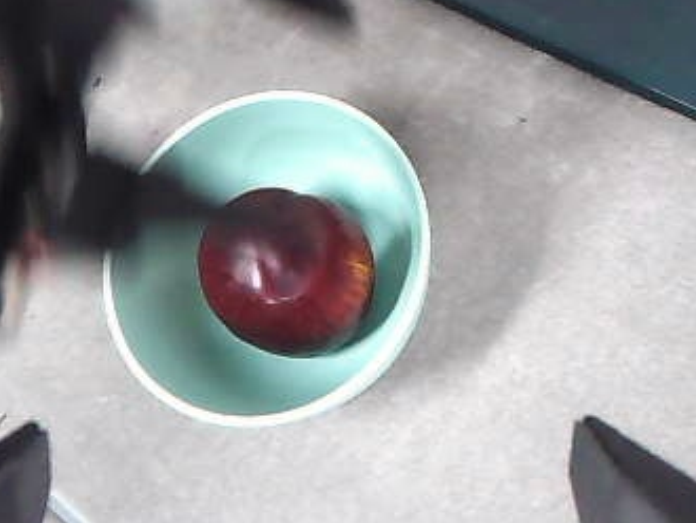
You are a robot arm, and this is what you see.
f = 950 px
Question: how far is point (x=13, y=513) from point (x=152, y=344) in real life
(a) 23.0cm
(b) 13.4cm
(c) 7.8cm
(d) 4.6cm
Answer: a

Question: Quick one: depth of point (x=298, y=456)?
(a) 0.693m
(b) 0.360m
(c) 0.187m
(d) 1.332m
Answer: b

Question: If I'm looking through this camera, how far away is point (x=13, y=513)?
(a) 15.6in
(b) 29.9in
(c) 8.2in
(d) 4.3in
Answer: d

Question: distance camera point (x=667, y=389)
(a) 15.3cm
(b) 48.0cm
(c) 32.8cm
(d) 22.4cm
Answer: c

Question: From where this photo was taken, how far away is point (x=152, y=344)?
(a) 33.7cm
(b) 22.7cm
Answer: a

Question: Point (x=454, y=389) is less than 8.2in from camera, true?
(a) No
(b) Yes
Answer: a

